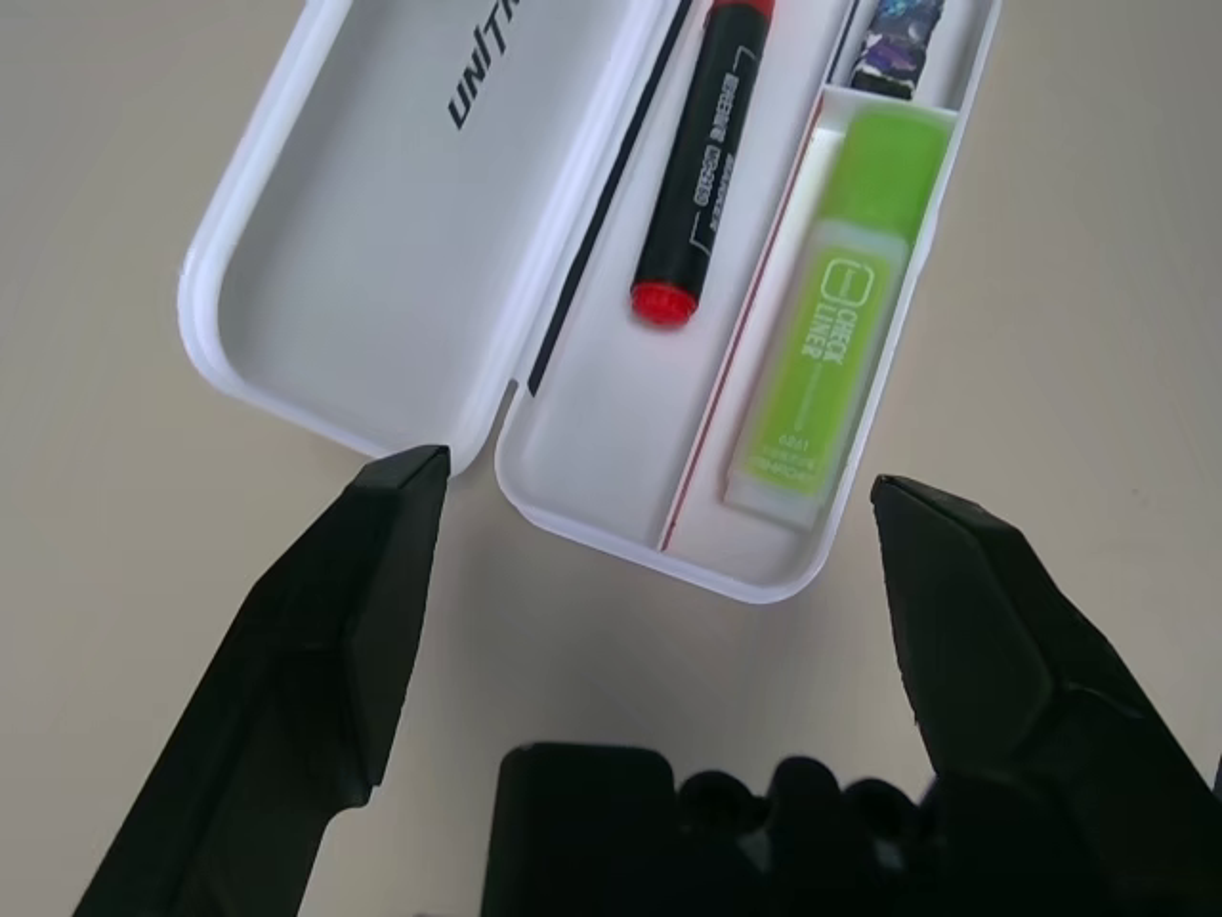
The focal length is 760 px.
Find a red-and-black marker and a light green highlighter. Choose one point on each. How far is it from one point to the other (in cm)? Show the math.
Red-and-black marker: pixel (690, 211), depth ~ 19.8 cm
Light green highlighter: pixel (804, 415), depth ~ 18.5 cm
Difference across the image ~ 6.1 cm
Depth difference = 19.8 - 18.5 = 1.3 cm
Distance = sqrt(difference across the image**2 + depth difference**2) = sqrt(6.1**2 + 1.3**2) = 6.2 cm
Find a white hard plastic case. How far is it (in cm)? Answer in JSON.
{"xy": [405, 209], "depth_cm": 15.7}
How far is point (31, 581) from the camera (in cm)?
21.7
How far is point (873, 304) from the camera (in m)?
0.188
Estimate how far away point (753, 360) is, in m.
0.199
